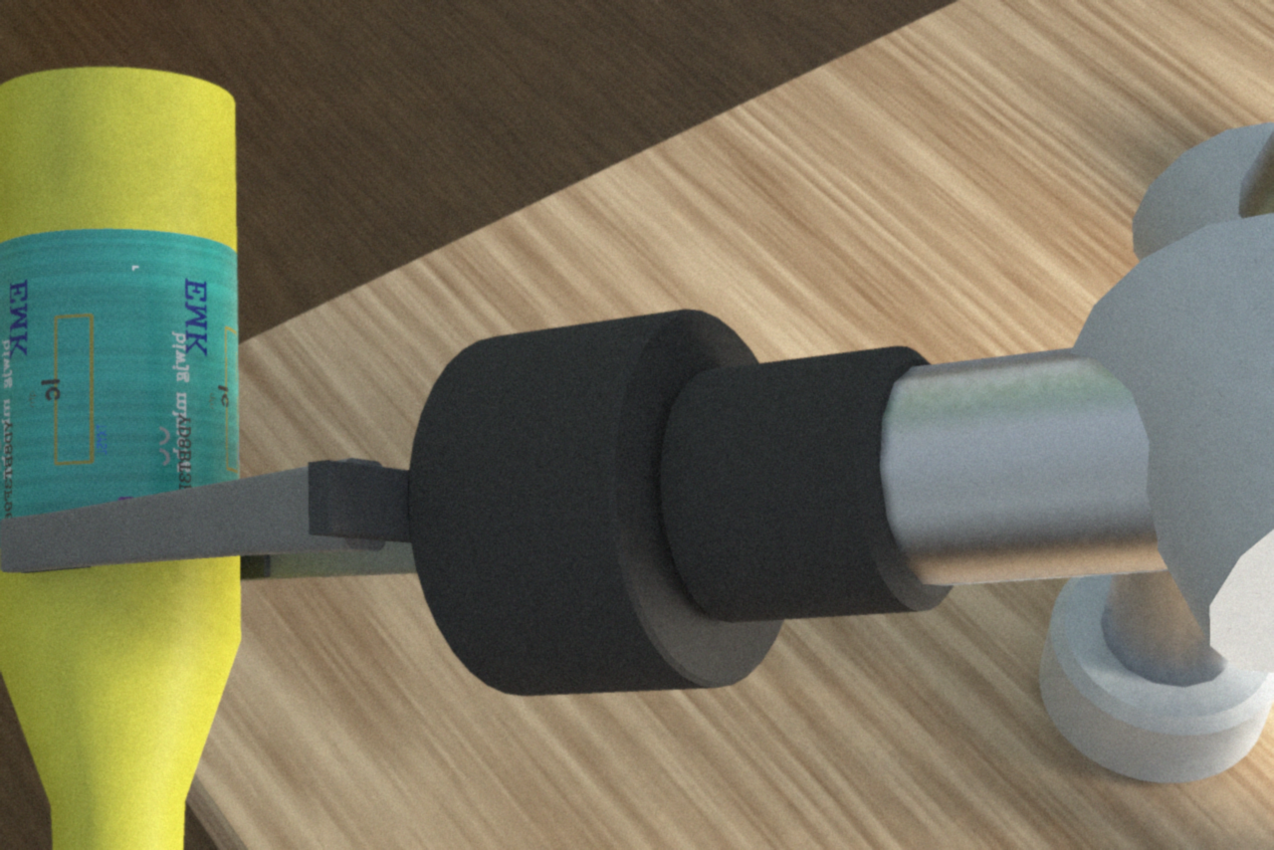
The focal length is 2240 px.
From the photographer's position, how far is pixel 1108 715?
0.70 meters

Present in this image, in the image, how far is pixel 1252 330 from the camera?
0.39 m

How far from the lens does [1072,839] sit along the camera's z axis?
27.86 inches

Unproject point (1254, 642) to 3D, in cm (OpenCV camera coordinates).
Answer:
(10.9, 3.8, 39.5)

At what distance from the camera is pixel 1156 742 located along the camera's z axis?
2.302 feet

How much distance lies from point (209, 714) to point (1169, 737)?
1.020ft

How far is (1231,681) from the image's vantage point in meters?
0.71

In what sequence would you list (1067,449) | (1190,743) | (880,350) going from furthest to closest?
(1190,743), (880,350), (1067,449)

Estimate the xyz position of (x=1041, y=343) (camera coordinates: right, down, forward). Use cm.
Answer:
(15.4, -3.1, 85.4)

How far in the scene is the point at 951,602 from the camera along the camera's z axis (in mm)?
770

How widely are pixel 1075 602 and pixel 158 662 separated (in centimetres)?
32.2

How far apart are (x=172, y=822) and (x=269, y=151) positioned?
1.55 meters

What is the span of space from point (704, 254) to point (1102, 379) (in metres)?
0.48

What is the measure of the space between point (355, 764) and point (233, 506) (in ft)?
0.88

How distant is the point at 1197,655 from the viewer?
0.69 meters

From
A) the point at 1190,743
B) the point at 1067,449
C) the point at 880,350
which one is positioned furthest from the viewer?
the point at 1190,743

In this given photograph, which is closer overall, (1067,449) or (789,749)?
(1067,449)

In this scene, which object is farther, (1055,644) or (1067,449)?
(1055,644)

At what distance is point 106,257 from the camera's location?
21.12 inches

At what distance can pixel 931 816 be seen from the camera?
0.71 metres

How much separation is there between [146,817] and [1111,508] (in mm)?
255

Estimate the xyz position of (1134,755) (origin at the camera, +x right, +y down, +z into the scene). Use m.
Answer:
(0.158, 0.105, 0.710)

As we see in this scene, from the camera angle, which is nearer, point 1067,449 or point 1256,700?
point 1067,449
